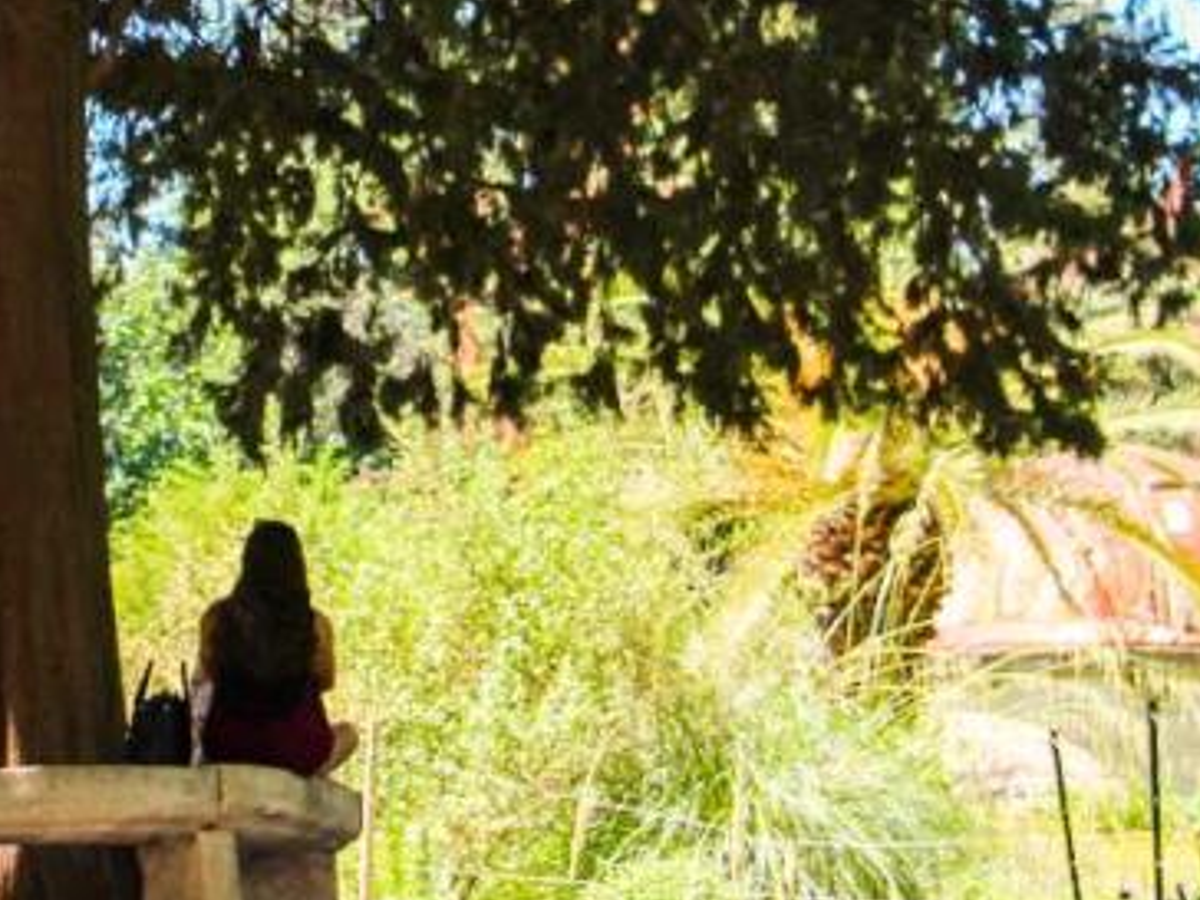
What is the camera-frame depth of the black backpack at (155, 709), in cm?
1000.8
